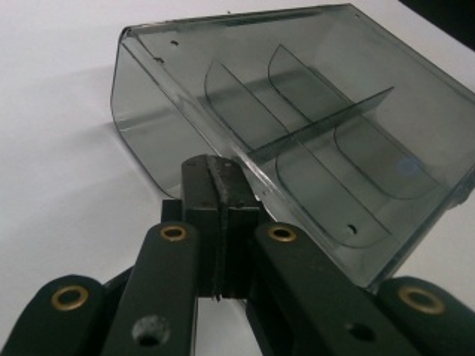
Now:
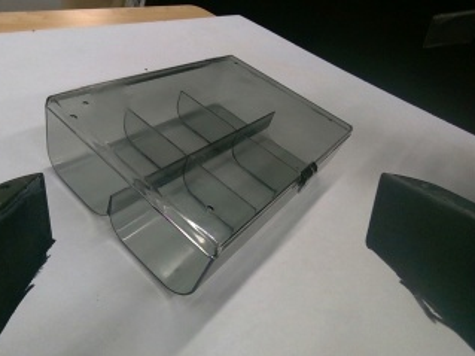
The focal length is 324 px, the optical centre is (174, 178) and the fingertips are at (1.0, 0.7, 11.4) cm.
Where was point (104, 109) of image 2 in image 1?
[198, 54]
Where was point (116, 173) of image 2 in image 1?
[203, 140]
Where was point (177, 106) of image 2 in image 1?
[270, 63]
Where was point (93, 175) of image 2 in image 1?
[168, 139]
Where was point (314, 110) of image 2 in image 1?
[460, 94]
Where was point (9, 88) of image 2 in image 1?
[70, 13]
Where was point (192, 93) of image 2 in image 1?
[290, 47]
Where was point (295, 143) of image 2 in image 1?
[407, 132]
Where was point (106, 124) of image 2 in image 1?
[194, 74]
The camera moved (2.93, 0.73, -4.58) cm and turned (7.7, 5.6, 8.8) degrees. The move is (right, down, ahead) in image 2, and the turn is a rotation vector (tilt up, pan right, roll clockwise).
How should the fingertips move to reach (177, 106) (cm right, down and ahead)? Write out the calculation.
Match in image 1: (270, 63)
Lens distortion: small
Corrected for the turn = (270, 63) rotated by (-7.7, -5.6, -8.8) degrees = (219, 102)
Shift in x = 219 − 177 = 42 px
Pixels from centre = 219 − 174 = 45 px
Depth = (focal length × move right − pixels from centre × move ahead) ÷ shift = (324 × 2.93 − 45 × (-4.58)) ÷ 42 = (949.32 − (-206.1)) ÷ 42 = 1155.42 ÷ 42 = 27.5 cm
Right of the camera = (x − centre x) × depth ÷ focal length = (177 − 174) × 27.5 ÷ 324 = 0.3 cm
Down from the camera = (y − centre y) × depth ÷ focal length = (106 − 178) × 27.5 ÷ 324 = -6.1 cm
Offset = (right, down, depth) − fingertips = (0.3, -6.1, 27.5) − (1.0, 0.7, 11.4) = (-0.7, -6.8, 16.1) cm
Between the fingers? no
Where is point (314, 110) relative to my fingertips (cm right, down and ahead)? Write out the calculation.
Match in image 1: (460, 94)
Lens distortion: small
Corrected for the turn = (460, 94) rotated by (-7.7, -5.6, -8.8) degrees = (389, 108)
Shift in x = 389 − 314 = 75 px
Pixels from centre = 389 − 174 = 215 px
Depth = (focal length × move right − pixels from centre × move ahead) ÷ shift = (324 × 2.93 − 215 × (-4.58)) ÷ 75 = (949.32 − (-984.7)) ÷ 75 = 1934.02 ÷ 75 = 25.8 cm
Right of the camera = (x − centre x) × depth ÷ focal length = (314 − 174) × 25.8 ÷ 324 = 11.1 cm
Down from the camera = (y − centre y) × depth ÷ focal length = (110 − 178) × 25.8 ÷ 324 = -5.4 cm
Offset = (right, down, depth) − fingertips = (11.1, -5.4, 25.8) − (1.0, 0.7, 11.4) = (10.1, -6.1, 14.4) cm
Between the fingers? no
